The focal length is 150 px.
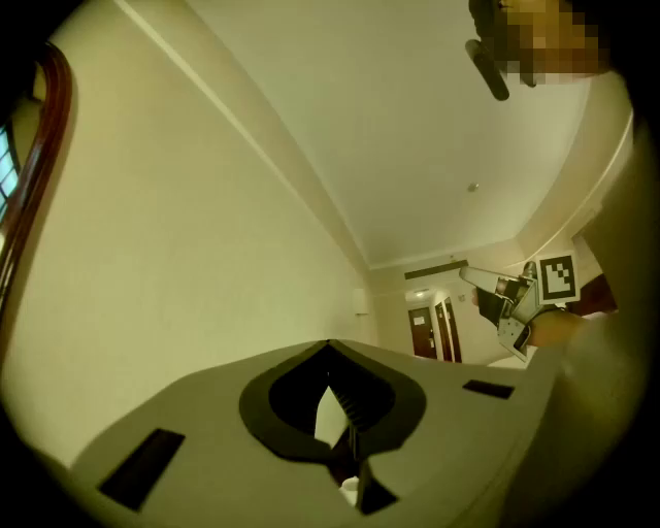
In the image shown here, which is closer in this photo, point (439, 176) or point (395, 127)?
point (395, 127)

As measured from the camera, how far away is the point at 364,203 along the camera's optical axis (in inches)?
34.21

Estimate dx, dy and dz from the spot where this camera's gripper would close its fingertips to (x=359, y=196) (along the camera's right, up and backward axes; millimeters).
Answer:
(181, 426, -721)

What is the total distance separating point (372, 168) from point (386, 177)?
0.096 metres

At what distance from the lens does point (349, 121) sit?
1.713 feet

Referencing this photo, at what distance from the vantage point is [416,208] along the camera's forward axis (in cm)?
88.8

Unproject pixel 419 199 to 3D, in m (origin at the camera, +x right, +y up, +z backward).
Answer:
(0.572, 0.384, -0.832)

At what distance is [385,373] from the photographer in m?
0.062

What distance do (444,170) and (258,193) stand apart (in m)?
0.952

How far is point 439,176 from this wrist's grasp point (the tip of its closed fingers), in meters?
1.024

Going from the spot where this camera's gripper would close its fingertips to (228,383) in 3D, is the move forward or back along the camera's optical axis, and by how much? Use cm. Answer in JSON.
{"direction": "back", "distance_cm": 5.6}

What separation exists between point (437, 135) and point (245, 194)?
0.888 metres

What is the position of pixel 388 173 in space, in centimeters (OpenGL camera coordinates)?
(32.6, 46.2, -71.7)

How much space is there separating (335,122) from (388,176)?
0.381m

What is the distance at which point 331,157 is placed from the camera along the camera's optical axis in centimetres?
65.5

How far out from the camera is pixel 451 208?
0.866m

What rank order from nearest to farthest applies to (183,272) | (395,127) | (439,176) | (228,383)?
(228,383), (183,272), (395,127), (439,176)

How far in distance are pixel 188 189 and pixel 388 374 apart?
0.402 metres

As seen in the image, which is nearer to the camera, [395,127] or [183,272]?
[183,272]

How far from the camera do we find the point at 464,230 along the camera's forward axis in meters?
1.014

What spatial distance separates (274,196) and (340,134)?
0.433m

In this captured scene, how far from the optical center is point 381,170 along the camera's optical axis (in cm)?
70.5

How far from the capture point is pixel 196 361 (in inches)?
7.62

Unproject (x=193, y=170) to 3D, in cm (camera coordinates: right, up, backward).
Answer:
(-28.1, 19.4, -24.1)

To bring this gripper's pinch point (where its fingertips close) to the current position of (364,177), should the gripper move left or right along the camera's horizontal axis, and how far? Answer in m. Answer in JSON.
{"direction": "right", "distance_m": 0.194}

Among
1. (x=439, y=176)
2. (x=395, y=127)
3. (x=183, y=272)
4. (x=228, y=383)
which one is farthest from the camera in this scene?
(x=439, y=176)
